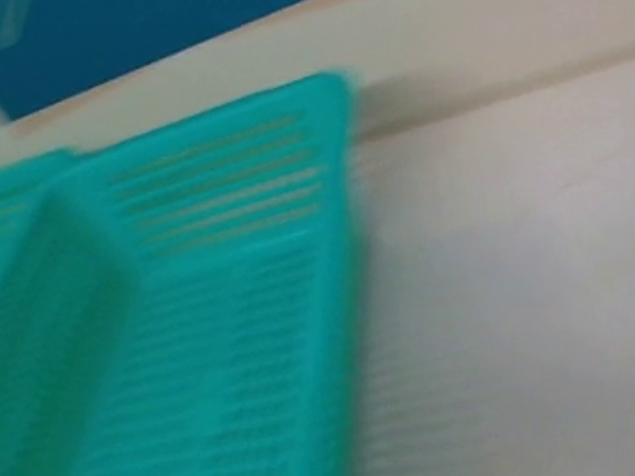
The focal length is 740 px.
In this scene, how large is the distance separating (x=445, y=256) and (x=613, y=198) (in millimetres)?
106

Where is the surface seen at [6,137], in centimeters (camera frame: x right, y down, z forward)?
(-28.3, -9.1, 67.5)

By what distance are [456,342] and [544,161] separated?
150 mm

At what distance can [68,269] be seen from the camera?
0.546 meters

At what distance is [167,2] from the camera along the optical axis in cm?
55.8

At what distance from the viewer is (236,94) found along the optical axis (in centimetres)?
60.4

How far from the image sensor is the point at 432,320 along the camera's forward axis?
17.06 inches

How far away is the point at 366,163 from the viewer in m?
0.582

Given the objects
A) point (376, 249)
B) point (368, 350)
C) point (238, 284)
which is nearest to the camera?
point (368, 350)

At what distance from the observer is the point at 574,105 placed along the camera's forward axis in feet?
1.689

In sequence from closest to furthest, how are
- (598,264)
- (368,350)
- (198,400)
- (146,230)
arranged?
1. (598,264)
2. (368,350)
3. (198,400)
4. (146,230)

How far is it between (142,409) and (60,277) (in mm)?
122

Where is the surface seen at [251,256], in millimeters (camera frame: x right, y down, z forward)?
(-49, 15, 551)

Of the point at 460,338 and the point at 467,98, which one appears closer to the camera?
the point at 460,338

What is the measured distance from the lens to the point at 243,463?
0.414 m

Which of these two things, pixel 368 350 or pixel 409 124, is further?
pixel 409 124

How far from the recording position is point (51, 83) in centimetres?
62.6

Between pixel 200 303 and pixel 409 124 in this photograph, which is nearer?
pixel 200 303

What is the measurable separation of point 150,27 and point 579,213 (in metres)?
0.348

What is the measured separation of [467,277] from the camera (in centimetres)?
44.5

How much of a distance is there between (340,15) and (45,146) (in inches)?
12.04

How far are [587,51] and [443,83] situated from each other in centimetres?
10.5

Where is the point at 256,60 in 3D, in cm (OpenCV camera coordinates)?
(-4.7, -13.7, 57.9)
